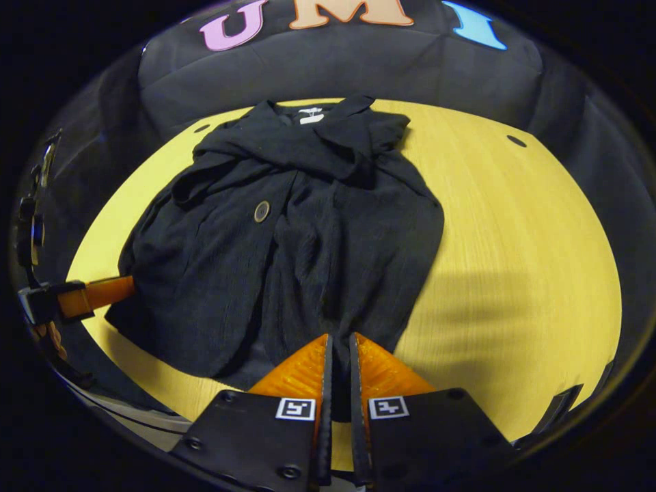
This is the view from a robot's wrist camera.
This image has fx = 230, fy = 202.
**Question:** Distance of the black garment located at <285, 239> from the lens?
**Answer:** From the viewpoint of this photo, the black garment located at <285, 239> is 19.8 cm away.

**Question:** What distance is the surface at <332, 314> from the camera at?
**Answer:** The z-distance from the camera to the surface at <332, 314> is 15.6 cm.

**Question:** Is the surface at <350, 187> nearer than 40 cm to the camera or not?
**Answer:** yes

**Question:** Which has the lower depth value, the surface at <159, 182> or the surface at <339, 316>?
**Answer:** In the comparison between the surface at <159, 182> and the surface at <339, 316>, the closer to the camera is the surface at <339, 316>.

